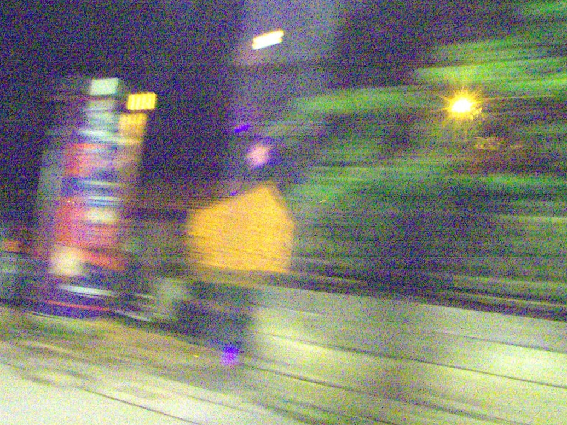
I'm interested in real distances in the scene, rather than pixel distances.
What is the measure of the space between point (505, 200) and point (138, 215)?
10477 mm

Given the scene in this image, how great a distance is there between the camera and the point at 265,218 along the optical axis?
2.96 m

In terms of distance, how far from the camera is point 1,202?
1759 cm

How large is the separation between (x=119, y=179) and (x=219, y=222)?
5.85 meters

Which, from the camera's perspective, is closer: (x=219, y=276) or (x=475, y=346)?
(x=475, y=346)

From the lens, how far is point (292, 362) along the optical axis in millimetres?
5743

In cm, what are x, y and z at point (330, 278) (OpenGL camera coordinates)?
(53, -72, -623)

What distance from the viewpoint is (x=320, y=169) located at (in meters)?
30.6

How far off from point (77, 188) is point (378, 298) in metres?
5.47

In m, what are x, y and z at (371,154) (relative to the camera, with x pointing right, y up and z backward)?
(0.98, 0.63, -6.44)

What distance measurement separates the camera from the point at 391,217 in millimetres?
5713

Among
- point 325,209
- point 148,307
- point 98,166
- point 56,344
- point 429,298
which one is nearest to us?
point 429,298

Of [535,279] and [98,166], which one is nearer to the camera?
[535,279]

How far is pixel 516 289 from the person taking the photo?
204 inches

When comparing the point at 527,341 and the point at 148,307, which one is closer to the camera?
the point at 527,341

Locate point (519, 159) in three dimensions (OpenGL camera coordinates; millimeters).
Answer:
(2784, 582, -6895)

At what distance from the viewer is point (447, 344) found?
5.17m

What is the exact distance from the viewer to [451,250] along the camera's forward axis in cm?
572

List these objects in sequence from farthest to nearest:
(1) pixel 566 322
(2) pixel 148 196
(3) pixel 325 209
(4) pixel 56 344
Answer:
(2) pixel 148 196 → (4) pixel 56 344 → (3) pixel 325 209 → (1) pixel 566 322

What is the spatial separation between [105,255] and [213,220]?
573cm

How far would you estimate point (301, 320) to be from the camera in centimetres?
580

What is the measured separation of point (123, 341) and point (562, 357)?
22.1 feet

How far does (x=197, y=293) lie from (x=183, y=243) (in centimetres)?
164
